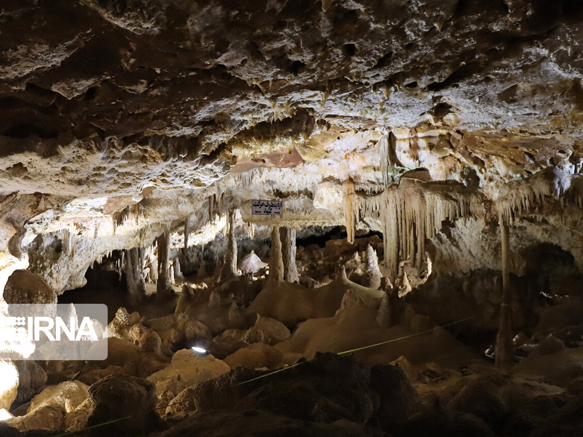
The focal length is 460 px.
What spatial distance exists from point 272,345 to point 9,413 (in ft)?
15.8

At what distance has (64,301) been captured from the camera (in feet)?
57.2

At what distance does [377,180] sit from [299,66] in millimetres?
7733

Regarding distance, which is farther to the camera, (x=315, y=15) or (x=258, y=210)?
(x=258, y=210)

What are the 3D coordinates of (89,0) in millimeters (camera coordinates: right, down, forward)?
(-1037, -1122, 2397)

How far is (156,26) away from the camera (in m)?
2.78

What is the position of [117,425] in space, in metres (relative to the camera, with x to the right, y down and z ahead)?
(-1.33, 1.59, 3.56)

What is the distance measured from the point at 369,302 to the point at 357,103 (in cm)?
534

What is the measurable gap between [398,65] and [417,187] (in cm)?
649

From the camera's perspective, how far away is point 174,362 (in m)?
7.44

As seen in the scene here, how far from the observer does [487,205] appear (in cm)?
961

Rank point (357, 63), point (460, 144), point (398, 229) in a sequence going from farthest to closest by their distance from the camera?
point (398, 229), point (460, 144), point (357, 63)

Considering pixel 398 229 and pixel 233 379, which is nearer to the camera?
pixel 233 379

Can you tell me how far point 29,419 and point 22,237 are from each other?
14.2ft

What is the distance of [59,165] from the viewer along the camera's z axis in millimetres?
4741

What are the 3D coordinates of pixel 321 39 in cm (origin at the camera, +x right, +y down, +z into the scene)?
(21, -125, 321)

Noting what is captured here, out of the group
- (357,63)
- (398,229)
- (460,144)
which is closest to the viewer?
(357,63)

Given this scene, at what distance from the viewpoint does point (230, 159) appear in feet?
20.2

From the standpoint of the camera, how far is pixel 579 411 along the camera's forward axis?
3.35m

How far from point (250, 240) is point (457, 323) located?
15.7 metres

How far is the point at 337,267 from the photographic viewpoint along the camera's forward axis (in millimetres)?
19199

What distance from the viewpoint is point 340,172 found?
36.2ft

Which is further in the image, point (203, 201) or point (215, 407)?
point (203, 201)
